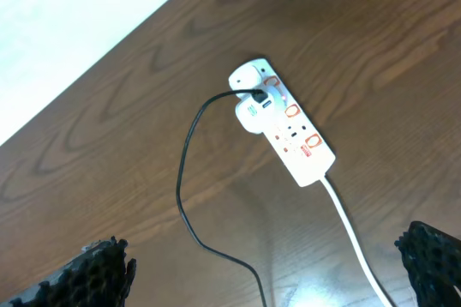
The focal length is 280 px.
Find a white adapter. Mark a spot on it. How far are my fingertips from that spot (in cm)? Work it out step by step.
Where the fingertips would meet: at (254, 255), depth ≈ 9.5 cm
White adapter: at (271, 115), depth ≈ 38.2 cm
Forward = object depth - fingertip depth = 38.2 - 9.5 = 28.7 cm
Right of the fingertips ≈ 2.3 cm
Down from the fingertips ≈ -8.7 cm
Total distance = √(forward² + right² + down²) = √(28.7² + 2.3² + (-8.7)²) = 30.1 cm
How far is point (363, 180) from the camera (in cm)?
39.6
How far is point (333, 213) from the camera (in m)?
0.404
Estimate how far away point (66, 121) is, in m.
0.552
